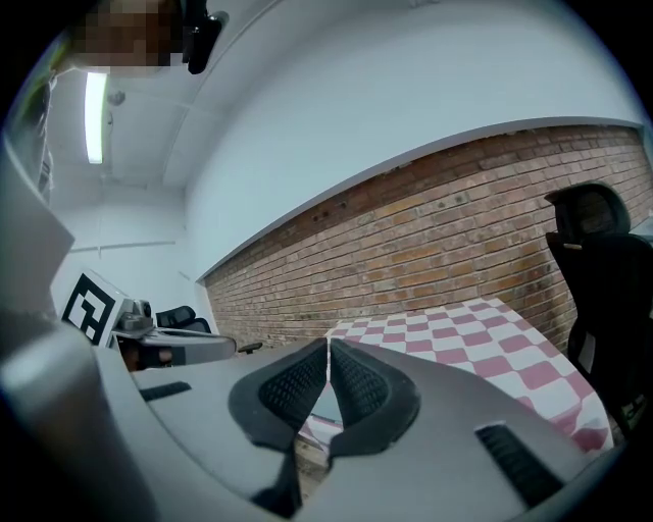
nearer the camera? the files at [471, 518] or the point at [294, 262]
I can't see the files here.
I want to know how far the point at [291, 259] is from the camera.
The camera sees the point at [291, 259] at a depth of 103.1 cm.
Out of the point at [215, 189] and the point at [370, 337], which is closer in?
Between the point at [215, 189] and the point at [370, 337], the one closer to the camera is the point at [370, 337].
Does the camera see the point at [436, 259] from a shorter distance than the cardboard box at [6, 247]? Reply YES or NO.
No cardboard box in view, so I can't say.
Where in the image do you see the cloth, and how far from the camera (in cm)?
[459, 332], 37.9 cm
